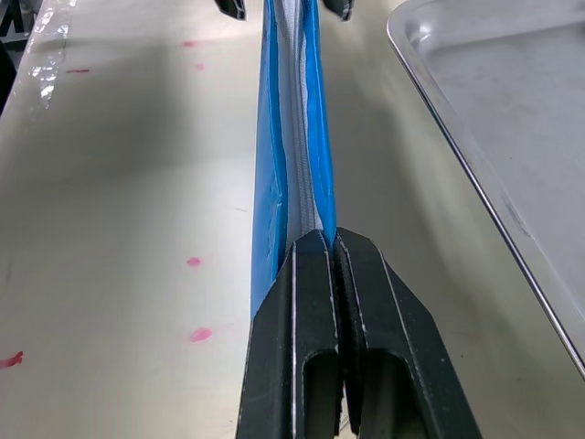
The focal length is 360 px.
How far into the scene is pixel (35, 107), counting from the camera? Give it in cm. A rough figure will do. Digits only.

23

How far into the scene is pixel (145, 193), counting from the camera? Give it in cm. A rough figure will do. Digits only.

19

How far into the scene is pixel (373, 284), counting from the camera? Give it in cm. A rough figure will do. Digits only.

7

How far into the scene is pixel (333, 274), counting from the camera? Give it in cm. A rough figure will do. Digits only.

7

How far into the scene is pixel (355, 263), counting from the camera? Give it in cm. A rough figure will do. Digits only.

7

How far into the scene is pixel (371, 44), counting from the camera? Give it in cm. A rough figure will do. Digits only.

25

